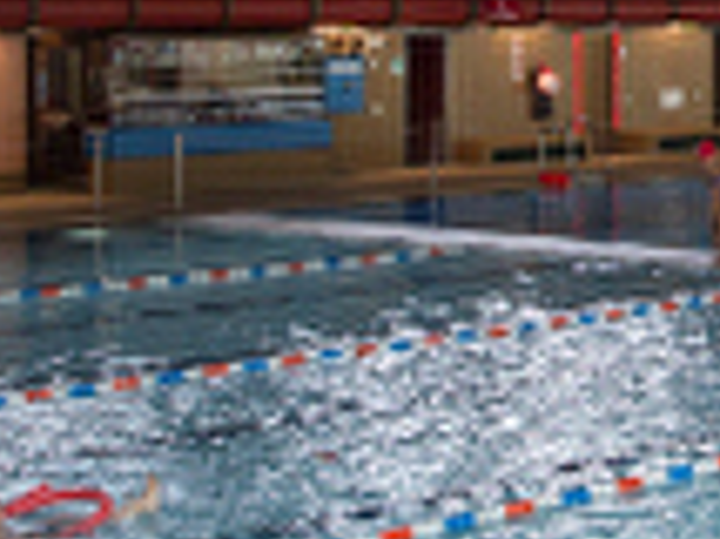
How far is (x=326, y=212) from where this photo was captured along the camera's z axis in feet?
89.7

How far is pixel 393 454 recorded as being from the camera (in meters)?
12.7

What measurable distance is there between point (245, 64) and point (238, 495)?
67.6 feet

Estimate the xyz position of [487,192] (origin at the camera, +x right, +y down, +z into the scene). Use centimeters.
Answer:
(144, -87, 2988)

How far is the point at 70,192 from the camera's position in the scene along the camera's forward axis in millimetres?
30190

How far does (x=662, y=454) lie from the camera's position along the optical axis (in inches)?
488

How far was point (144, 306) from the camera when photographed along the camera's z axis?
763 inches

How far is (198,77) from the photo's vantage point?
104ft

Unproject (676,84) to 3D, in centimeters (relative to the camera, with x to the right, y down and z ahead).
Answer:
(458, -271, 3839)

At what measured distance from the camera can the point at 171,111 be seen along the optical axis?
3146 cm

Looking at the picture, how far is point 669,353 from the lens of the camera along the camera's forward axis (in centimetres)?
1598

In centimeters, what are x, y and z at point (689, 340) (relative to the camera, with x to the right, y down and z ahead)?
(206, 45, 1657)

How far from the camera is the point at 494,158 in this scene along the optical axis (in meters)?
35.3

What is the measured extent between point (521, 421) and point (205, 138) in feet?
60.9
